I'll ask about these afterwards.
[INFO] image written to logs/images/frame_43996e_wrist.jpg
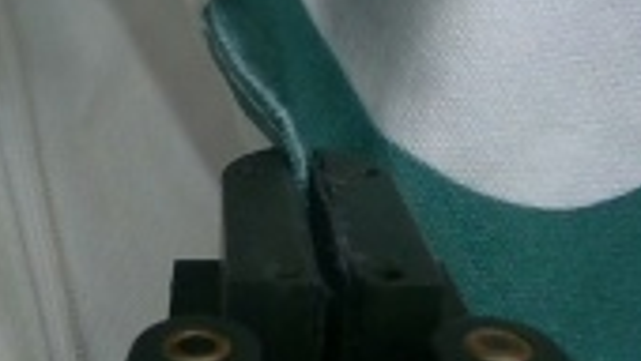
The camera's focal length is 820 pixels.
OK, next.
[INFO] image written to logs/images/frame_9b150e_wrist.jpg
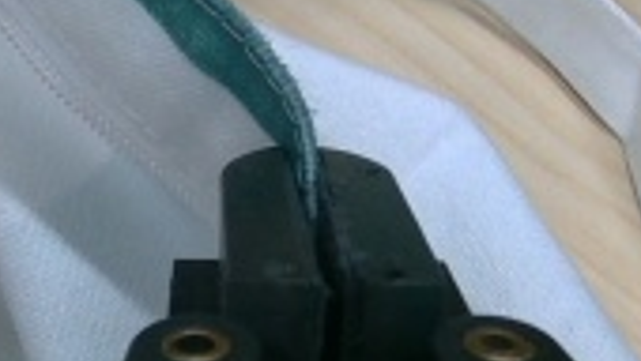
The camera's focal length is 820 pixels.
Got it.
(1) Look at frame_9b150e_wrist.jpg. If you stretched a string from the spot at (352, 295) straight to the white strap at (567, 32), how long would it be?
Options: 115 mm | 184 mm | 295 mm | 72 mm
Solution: 184 mm
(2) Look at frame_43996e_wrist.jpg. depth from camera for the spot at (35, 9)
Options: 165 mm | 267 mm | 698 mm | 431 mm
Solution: 165 mm
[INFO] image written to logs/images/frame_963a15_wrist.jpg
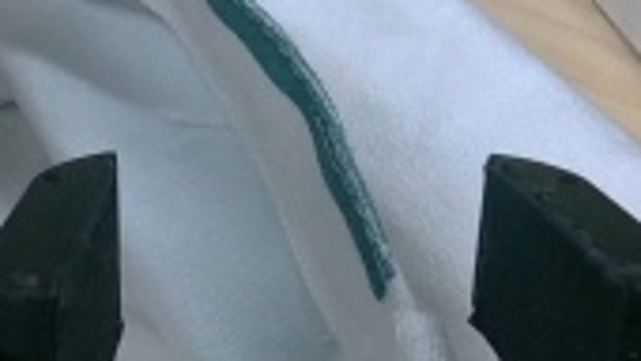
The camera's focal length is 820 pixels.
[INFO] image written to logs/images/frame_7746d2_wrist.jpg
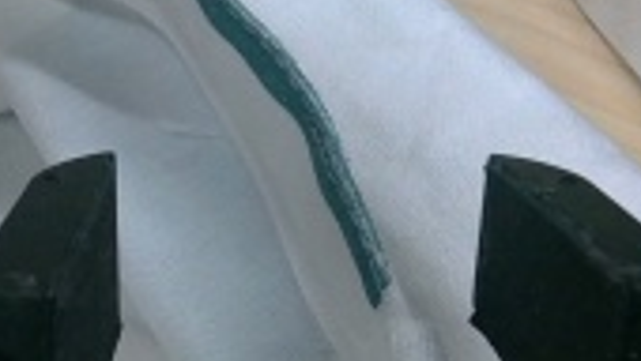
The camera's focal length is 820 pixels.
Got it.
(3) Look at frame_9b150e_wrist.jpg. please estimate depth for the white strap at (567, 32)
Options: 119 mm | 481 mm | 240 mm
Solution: 240 mm
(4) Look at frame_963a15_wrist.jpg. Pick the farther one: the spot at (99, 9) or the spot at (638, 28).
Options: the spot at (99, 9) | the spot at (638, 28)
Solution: the spot at (638, 28)
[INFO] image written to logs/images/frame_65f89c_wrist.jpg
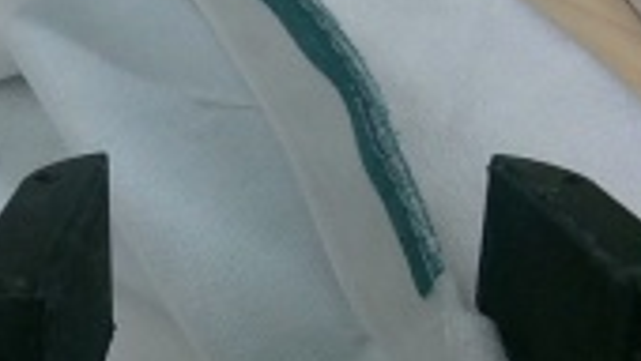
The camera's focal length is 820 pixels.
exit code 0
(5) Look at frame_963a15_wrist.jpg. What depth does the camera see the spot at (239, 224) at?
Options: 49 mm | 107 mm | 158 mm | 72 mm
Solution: 158 mm
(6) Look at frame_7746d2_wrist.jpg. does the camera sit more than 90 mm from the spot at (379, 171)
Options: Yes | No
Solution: Yes
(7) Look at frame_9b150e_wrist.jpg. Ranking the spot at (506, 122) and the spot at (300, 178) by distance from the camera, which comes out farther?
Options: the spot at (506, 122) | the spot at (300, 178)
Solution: the spot at (506, 122)
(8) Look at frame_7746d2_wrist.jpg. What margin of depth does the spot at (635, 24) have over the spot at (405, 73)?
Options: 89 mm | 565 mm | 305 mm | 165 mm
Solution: 89 mm
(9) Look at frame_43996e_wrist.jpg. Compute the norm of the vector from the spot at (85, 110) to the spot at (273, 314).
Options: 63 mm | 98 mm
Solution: 98 mm
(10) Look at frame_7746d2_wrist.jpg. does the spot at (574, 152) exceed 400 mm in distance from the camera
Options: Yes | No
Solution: No
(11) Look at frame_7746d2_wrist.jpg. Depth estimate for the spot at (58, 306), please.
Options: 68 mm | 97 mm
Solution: 68 mm
